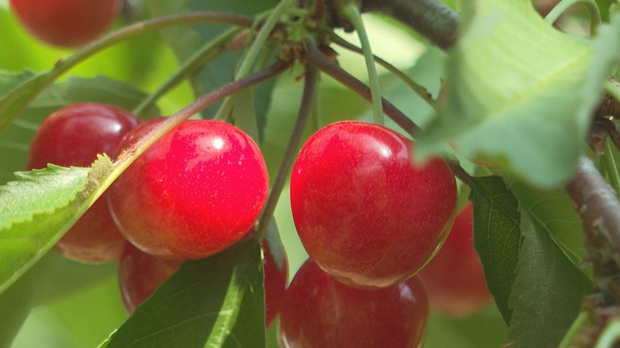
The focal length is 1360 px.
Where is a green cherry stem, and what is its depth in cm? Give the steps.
Location: (290, 149)
Endpoints: (259, 240), (315, 68)
Apparent span = √((315 − 259)² + (240 − 68)²) = 181 px
Physical span ≈ 2.8 cm
Distance = focal length × physical span / apparent span = 1360 × 2.8 / 181 = 21.0 cm
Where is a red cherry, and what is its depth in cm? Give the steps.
Location: (369, 203)
Endpoints: (307, 142), (426, 261)
Apparent span = √((426 − 307)² + (261 − 142)²) = 168 px
Physical span ≈ 2.2 cm
Distance = focal length × physical span / apparent span = 1360 × 2.2 / 168 = 17.8 cm
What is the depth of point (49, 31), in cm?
25.7
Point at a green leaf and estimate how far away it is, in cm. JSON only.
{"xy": [540, 299], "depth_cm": 18.7}
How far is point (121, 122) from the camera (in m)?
0.216
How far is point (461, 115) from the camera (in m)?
0.138
